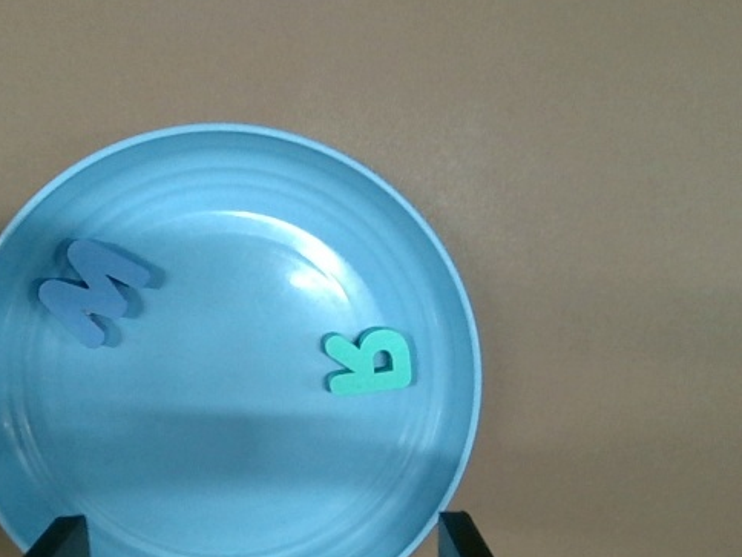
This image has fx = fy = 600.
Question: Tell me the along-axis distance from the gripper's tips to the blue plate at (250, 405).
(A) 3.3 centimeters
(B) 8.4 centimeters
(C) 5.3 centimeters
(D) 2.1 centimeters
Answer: (B)

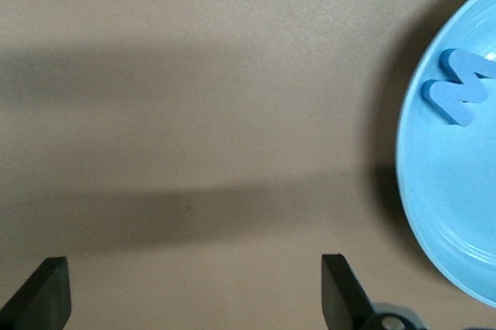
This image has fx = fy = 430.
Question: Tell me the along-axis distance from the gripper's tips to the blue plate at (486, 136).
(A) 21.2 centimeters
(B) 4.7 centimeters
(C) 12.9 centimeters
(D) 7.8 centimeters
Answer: (D)

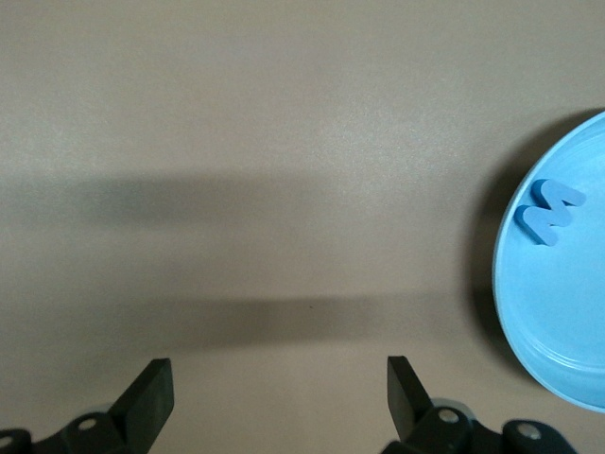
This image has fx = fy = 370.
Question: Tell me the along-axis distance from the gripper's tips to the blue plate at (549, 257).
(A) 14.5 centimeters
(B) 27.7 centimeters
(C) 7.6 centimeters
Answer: (C)

